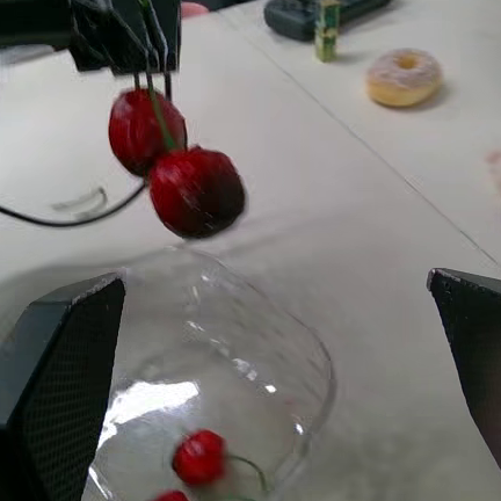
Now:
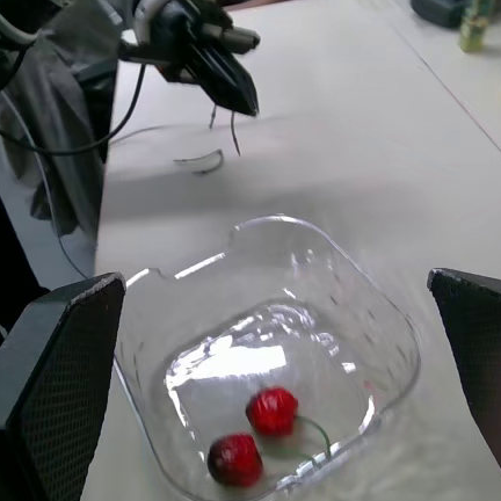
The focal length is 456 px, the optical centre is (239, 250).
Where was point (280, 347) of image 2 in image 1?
[195, 385]
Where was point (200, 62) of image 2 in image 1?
moved
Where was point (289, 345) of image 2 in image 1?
[204, 381]
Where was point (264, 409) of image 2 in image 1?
[190, 457]
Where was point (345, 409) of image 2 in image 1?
[271, 436]
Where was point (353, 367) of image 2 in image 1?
[271, 388]
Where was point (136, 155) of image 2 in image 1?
[5, 203]
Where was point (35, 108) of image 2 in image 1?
out of view
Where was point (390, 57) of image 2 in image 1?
[255, 73]
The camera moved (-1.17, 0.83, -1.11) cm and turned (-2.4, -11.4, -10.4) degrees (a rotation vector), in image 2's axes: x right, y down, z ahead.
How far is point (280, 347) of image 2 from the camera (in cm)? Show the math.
Same point in image 1: (195, 385)
Lens distortion: small
Without the rotation = (195, 385) rotated by (2.4, 11.4, 10.4) degrees = (264, 362)
Shift in x = 264 − 280 = -16 px
Pixels from centre = 264 − 239 = 25 px
Depth = (focal length × move right − pixels from centre × move ahead) ÷ shift = (456 × (-1.17) − 25 × (-1.11)) ÷ (-16) = (-533.52 − (-27.75)) ÷ (-16) = -505.77 ÷ (-16) = 31.6 cm
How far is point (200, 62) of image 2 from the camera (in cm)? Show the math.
Same point in image 1: it moved, so can't triangulate
Estimated depth ≈ 32.9 cm
